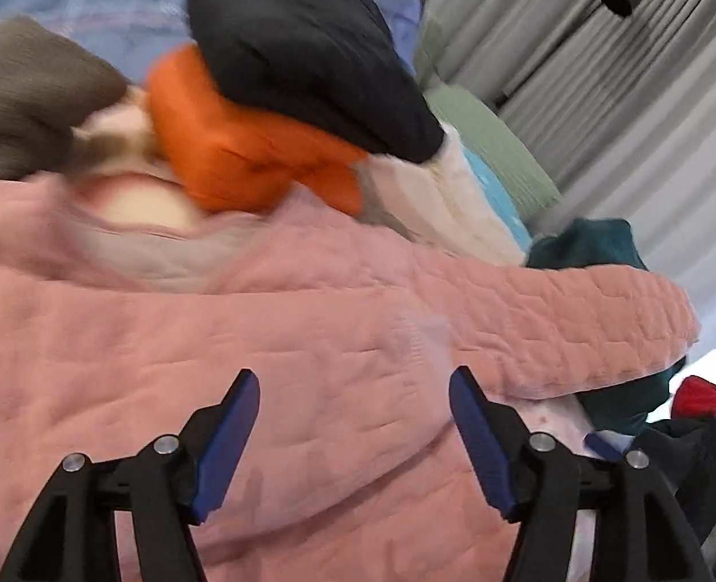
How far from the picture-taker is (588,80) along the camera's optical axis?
79.3 cm

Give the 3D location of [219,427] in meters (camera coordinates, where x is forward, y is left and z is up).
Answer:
(0.084, 0.037, -0.037)

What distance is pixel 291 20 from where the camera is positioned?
9.71 inches

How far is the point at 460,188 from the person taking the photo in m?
0.69

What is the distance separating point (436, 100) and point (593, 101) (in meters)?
0.54

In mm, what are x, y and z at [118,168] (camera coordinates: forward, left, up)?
(273, 239, 119)

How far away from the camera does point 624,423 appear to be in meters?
0.34

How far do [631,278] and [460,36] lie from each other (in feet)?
4.22

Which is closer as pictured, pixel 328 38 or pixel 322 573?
pixel 322 573

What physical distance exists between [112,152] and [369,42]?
0.945 feet

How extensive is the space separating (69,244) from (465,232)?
1.981 ft

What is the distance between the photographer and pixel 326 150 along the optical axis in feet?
1.06

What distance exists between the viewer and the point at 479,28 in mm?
1045

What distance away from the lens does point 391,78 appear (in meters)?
0.28

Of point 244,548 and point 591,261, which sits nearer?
point 244,548

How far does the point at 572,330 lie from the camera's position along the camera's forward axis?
342 mm

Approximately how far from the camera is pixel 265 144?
11.08 inches

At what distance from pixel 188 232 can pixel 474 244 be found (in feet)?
1.63

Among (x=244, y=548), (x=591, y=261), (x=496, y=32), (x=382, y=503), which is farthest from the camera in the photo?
(x=496, y=32)

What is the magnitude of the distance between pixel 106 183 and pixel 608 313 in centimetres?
54.8

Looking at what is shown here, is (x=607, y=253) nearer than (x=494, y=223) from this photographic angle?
Yes

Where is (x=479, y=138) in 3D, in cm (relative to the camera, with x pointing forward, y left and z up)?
(93.3, -36.2, 45.4)

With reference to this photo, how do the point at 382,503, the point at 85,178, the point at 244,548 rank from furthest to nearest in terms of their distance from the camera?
the point at 85,178, the point at 382,503, the point at 244,548
